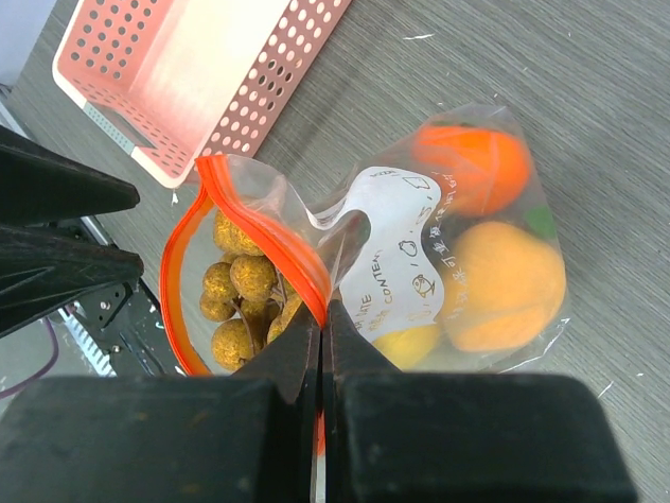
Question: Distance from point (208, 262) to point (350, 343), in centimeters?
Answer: 36.4 centimeters

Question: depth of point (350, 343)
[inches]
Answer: 3.9 inches

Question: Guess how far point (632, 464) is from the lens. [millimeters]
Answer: 296 millimeters

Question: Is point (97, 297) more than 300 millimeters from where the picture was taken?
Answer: yes

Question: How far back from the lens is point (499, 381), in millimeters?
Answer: 34 millimeters

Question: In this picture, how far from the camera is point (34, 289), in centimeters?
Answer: 17.9 centimeters

